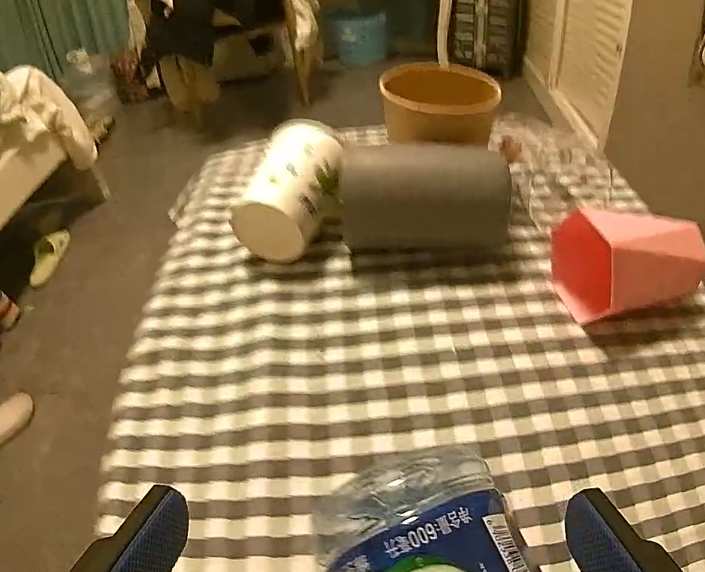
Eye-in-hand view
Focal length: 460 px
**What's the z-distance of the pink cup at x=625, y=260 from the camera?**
215 mm.

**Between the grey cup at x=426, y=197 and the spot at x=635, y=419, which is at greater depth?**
The grey cup at x=426, y=197.

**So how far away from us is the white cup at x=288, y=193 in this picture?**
280 mm.

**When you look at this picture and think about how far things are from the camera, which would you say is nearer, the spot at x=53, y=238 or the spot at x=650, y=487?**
The spot at x=650, y=487.

